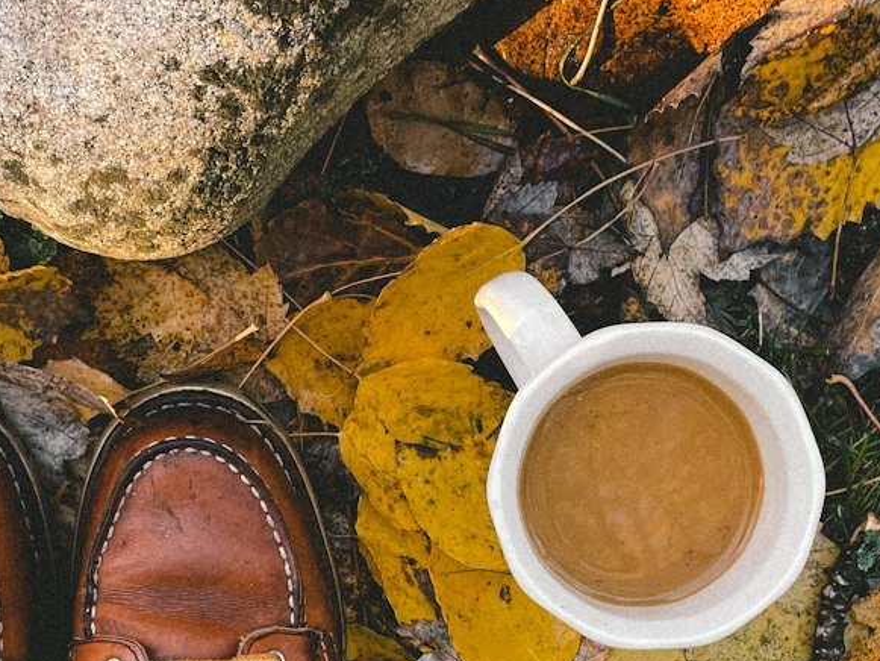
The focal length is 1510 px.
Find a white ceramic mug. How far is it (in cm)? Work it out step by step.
Pixel: (694, 350)
Edges: (491, 281), (770, 601)
Apparent span = sqrt((770 - 491)**2 + (601 - 281)**2) = 425 px
Real span ~ 12.5 cm
Distance = focal length * real span / apparent span = 1510 * 12.5 / 425 = 44.4 cm
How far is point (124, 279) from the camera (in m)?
0.549
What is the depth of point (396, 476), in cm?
52.5
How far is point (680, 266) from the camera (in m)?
0.533
